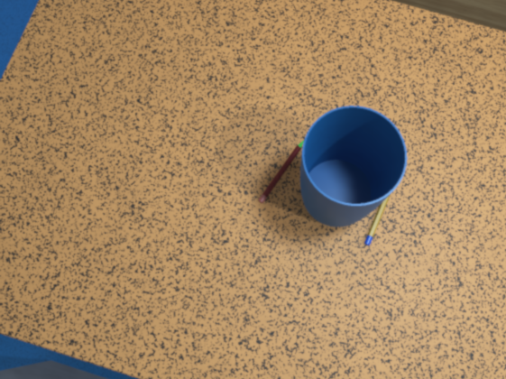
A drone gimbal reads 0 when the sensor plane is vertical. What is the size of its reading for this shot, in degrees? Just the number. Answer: 75
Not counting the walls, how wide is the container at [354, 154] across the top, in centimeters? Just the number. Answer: 12.3
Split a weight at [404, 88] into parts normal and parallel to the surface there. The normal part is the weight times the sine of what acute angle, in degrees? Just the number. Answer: 90
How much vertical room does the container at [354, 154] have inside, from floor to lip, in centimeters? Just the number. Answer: 18.7
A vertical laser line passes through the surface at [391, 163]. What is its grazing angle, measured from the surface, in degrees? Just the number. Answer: 1
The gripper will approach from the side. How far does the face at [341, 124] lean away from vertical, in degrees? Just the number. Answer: 1
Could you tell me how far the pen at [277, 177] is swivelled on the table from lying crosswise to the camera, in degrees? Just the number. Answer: 55
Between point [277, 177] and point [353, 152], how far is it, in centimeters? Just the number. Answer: 12.5
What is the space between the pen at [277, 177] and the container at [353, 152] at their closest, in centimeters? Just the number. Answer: 3.0
